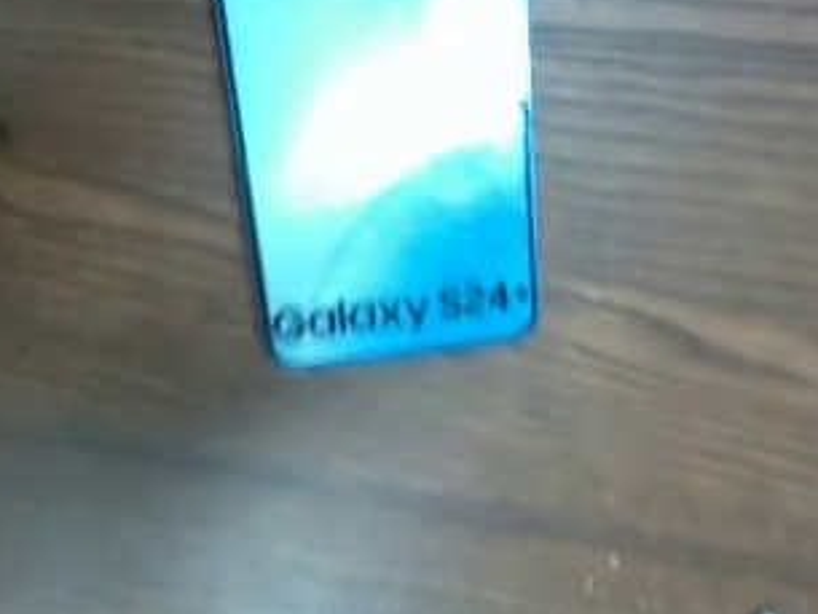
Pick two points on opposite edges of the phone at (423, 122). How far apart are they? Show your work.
True size ≈ 7.6 cm
Endpoints: (232, 133), (532, 117)
Size in the image = √((532 - 232)² + (133 - 117)²) = 300 px
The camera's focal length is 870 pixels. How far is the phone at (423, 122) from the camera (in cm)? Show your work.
Distance from the camera = focal length × true size / size in the image = 870 × 7.6 / 300 = 22.0 cm
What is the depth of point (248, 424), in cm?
25.3
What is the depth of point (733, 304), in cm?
25.1
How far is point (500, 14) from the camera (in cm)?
21.2
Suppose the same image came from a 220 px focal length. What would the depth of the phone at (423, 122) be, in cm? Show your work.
Distance from the camera = focal length × true size / size in the image = 220 × 7.6 / 300 = 5.6 cm
